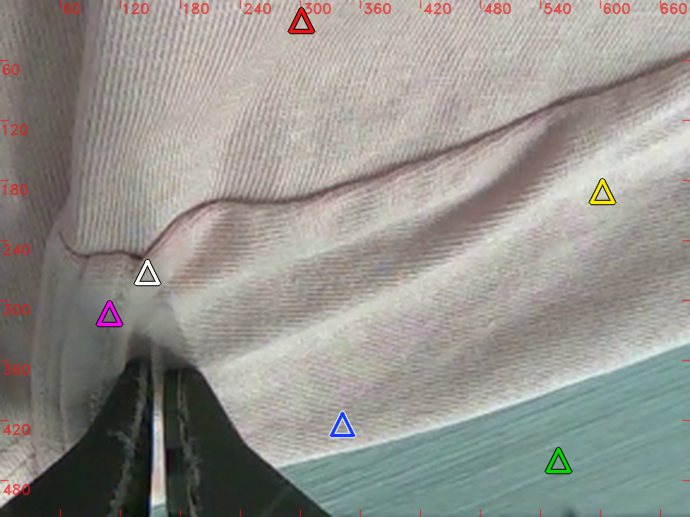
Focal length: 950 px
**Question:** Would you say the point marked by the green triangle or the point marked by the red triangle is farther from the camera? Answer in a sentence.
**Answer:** I think the point marked by the green triangle.

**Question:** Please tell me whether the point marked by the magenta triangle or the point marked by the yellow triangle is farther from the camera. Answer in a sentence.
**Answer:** The point marked by the yellow triangle is the more distant one.

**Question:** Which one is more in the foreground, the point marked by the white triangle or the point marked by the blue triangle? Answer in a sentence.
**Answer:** It's the point marked by the white triangle.

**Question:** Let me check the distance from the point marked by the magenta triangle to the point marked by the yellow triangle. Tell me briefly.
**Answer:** Just about 71 millimeters.

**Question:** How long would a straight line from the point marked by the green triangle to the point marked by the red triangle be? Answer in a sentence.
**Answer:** My estimate is 150 millimeters.

